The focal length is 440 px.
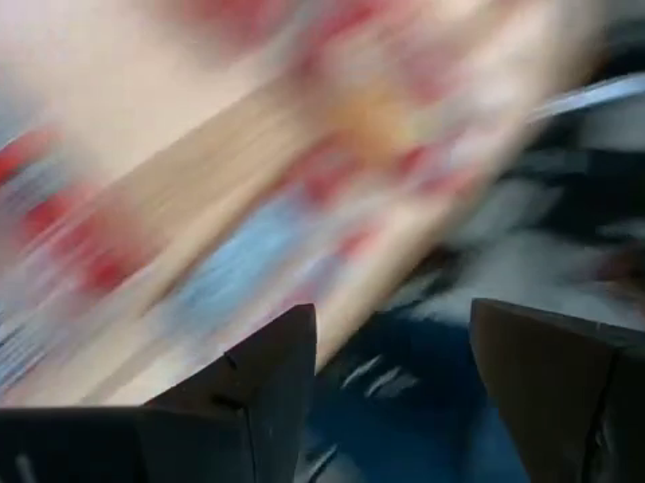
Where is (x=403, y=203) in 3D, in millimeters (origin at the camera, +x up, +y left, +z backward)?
(37, -79, -415)

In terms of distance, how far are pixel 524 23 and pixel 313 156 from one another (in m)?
0.340

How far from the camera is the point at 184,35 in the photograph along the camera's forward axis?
0.229 metres

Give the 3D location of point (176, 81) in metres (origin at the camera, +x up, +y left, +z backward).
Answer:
(0.084, 0.076, -0.233)

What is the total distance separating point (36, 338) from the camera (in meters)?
0.224

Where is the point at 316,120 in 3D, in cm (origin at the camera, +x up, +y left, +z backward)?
(8.6, 0.4, -30.9)

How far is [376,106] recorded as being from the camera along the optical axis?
0.349 m

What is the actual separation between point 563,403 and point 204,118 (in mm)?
233

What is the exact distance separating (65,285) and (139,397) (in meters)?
0.092

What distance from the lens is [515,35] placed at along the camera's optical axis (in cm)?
47.2

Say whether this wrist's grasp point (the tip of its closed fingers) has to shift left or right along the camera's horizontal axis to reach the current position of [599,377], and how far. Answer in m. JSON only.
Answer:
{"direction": "right", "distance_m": 0.022}

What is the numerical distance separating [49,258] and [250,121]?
132mm

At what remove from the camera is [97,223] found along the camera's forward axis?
0.740 ft

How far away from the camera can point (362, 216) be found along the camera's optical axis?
377 mm

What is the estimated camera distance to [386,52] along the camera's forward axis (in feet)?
1.115

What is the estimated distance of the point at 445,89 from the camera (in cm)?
41.0

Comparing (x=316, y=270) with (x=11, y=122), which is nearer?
(x=11, y=122)

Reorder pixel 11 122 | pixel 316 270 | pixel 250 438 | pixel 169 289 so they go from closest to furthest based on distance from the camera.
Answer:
1. pixel 250 438
2. pixel 11 122
3. pixel 169 289
4. pixel 316 270

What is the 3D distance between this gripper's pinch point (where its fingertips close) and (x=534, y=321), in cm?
3.6

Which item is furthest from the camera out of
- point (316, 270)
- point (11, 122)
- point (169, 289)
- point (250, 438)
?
point (316, 270)

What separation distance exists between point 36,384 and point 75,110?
0.461 ft

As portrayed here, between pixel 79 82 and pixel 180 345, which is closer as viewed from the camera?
pixel 79 82

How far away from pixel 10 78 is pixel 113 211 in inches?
2.80

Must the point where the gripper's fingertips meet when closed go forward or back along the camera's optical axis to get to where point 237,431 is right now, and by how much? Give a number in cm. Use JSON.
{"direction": "back", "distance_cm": 5.1}

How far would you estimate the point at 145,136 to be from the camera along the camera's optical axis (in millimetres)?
230

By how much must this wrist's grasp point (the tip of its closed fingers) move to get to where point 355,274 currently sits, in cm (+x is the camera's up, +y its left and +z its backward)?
(-1.0, -1.3, -28.7)
